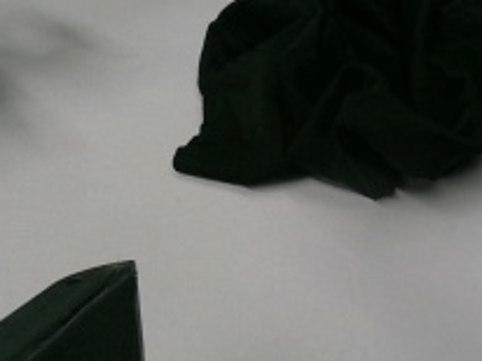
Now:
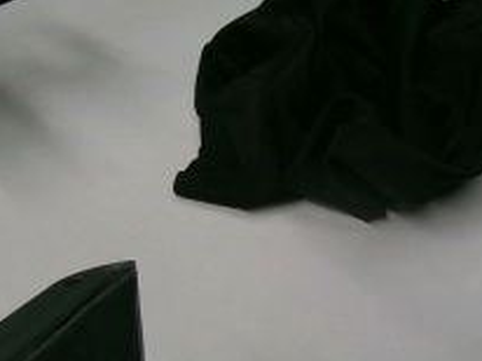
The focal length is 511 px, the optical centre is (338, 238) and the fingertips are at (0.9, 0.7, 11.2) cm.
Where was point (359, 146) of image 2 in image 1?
[368, 115]
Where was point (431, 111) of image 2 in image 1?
[444, 85]
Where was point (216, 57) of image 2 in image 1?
[221, 35]
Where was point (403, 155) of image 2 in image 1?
[415, 126]
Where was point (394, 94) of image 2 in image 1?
[405, 67]
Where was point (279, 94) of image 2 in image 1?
[285, 68]
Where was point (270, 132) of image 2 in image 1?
[275, 105]
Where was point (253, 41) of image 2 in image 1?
[260, 18]
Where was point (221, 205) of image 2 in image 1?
[221, 181]
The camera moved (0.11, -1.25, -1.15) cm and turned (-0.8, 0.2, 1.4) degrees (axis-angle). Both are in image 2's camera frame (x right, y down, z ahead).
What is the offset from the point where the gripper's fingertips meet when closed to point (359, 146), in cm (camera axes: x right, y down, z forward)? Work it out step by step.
Match in image 1: (368, 115)
Lens distortion: small
Corrected for the turn = (368, 115) rotated by (0.8, -0.2, -1.4) degrees = (363, 107)
Disparity in y = 107 − 146 = -39 px
Pixels from centre = 107 − 238 = -131 px
Depth = (focal length × move down − pixels from centre × move ahead) ÷ disparity = (511 × (-1.25) − (-131) × (-1.15)) ÷ (-39) = (-638.75 − 150.65) ÷ (-39) = -789.4 ÷ (-39) = 20.2 cm
Right of the camera = (x − centre x) × depth ÷ focal length = (359 − 338) × 20.2 ÷ 511 = 0.8 cm
Down from the camera = (y − centre y) × depth ÷ focal length = (146 − 238) × 20.2 ÷ 511 = -3.6 cm
Offset = (right, down, depth) − fingertips = (0.8, -3.6, 20.2) − (0.9, 0.7, 11.2) = (-0.1, -4.3, 9.0) cm
Between the fingers? no
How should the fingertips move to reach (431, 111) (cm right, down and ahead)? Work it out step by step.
Match in image 1: (444, 85)
Lens distortion: small
Corrected for the turn = (444, 85) rotated by (0.8, -0.2, -1.4) degrees = (439, 75)
Disparity in y = 75 − 111 = -36 px
Pixels from centre = 75 − 238 = -163 px
Depth = (focal length × move down − pixels from centre × move ahead) ÷ disparity = (511 × (-1.25) − (-163) × (-1.15)) ÷ (-36) = (-638.75 − 187.45) ÷ (-36) = -826.2 ÷ (-36) = 23.0 cm
Right of the camera = (x − centre x) × depth ÷ focal length = (431 − 338) × 23.0 ÷ 511 = 4.2 cm
Down from the camera = (y − centre y) × depth ÷ focal length = (111 − 238) × 23.0 ÷ 511 = -5.7 cm
Offset = (right, down, depth) − fingertips = (4.2, -5.7, 23.0) − (0.9, 0.7, 11.2) = (3.3, -6.4, 11.8) cm
Between the fingers? no
